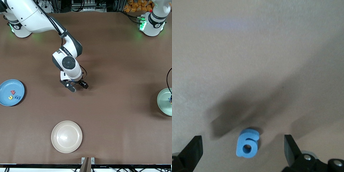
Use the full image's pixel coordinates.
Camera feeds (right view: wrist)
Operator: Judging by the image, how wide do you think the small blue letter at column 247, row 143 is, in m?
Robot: 0.023
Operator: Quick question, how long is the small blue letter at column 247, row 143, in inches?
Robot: 1.3
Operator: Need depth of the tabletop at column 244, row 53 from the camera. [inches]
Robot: 5.5
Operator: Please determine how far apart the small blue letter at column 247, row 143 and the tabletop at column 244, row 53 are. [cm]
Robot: 9.7
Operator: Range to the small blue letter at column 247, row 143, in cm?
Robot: 15.4
